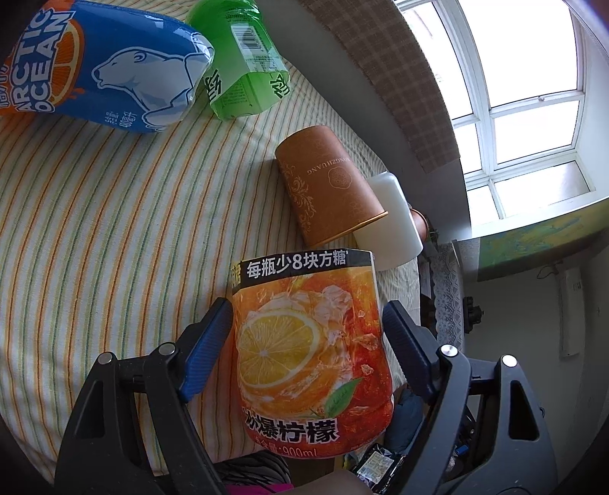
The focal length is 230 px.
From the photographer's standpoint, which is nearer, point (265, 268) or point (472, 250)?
point (265, 268)

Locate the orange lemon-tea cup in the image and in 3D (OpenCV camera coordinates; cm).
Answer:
(308, 335), at (0.1, 3.6, 8.4)

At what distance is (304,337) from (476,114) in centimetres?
169.2

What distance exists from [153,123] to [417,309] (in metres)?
0.514

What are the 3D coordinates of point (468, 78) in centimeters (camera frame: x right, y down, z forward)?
(91.5, -91.5, 83.4)

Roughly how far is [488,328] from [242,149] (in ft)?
8.168

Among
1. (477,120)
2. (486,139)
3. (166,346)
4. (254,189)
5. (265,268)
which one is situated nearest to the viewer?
(166,346)

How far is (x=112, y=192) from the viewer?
85mm

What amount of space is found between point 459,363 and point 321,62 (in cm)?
44.8

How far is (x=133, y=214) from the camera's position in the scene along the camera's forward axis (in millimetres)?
93

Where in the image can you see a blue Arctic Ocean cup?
(110, 65)

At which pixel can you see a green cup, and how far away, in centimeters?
[244, 65], 10.6 centimeters

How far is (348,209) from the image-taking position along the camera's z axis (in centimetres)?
15.1

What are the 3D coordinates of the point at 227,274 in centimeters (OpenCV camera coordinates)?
(-4.6, 2.0, 13.2)

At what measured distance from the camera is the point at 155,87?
2.61 inches

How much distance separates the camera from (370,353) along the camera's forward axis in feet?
0.285

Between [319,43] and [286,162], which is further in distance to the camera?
[319,43]

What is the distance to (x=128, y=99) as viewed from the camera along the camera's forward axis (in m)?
0.063

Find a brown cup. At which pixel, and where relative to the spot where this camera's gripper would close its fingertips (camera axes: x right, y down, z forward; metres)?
(327, 190), offset (0.015, -0.068, 0.024)

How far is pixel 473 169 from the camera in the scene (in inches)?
62.17

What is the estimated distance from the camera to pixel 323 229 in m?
0.156
